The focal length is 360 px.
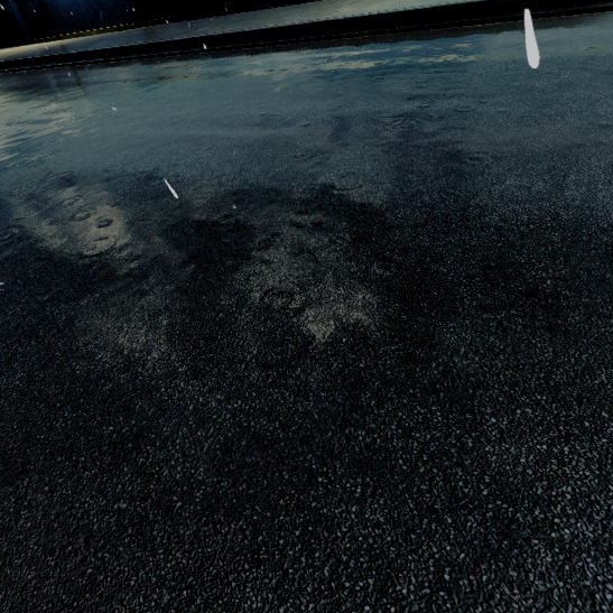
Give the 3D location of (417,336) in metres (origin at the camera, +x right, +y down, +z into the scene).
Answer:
(0.47, 0.13, 1.58)

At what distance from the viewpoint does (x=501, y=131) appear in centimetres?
308

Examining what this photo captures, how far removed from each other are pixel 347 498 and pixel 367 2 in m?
12.0

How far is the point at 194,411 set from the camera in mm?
1409

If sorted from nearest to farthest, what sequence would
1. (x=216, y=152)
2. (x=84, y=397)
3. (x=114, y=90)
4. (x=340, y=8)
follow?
(x=84, y=397)
(x=216, y=152)
(x=114, y=90)
(x=340, y=8)

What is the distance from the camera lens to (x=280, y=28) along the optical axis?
8335 mm

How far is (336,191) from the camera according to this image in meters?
2.67

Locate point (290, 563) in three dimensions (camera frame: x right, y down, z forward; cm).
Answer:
(-5, 74, 101)

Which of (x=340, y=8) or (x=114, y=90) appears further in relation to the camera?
(x=340, y=8)

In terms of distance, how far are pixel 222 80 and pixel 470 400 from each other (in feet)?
22.2

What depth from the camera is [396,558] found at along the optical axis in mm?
998

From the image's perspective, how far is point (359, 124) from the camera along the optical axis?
12.0 feet

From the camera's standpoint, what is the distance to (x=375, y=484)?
1.15 meters

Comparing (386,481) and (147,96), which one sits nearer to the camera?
(386,481)

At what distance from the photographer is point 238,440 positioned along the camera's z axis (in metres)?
1.30

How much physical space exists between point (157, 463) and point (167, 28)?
16.6 m

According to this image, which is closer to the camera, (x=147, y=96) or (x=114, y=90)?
(x=147, y=96)

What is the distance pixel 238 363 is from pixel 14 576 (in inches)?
39.0

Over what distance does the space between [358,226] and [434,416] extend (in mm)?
1328

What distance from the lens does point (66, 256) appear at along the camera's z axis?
2.44m

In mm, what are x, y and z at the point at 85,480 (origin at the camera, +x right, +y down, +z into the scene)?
(-803, 631, 1242)

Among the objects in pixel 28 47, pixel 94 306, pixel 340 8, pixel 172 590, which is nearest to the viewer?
pixel 172 590

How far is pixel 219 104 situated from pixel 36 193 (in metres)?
2.72
